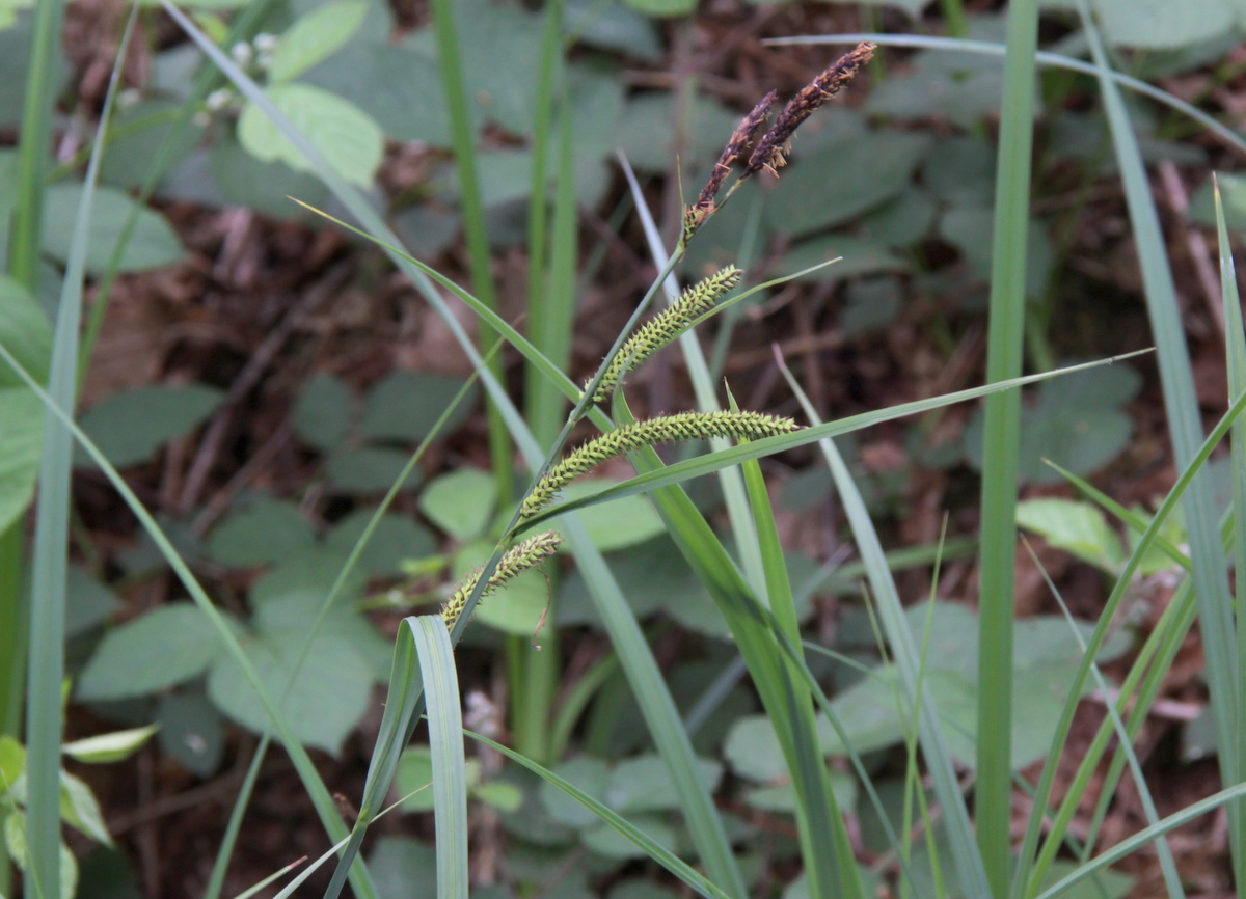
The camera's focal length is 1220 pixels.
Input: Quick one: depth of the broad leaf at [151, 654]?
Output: 284 millimeters.
